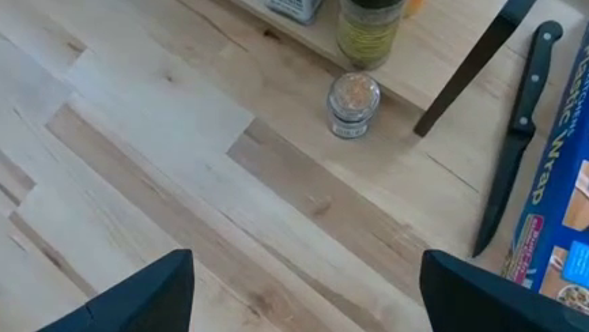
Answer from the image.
What's the depth of the small jar @ (351, 102) in this frame? Answer: 13.3 inches
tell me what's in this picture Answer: a gripper's two dark fingers are over a light wood surface with a few jars near a raised wooden shelf, plus a black knife and a blue box on the right.
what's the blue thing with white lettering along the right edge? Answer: a box of plastic wrap
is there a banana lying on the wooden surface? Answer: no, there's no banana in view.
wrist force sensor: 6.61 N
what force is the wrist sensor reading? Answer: 6.61 N
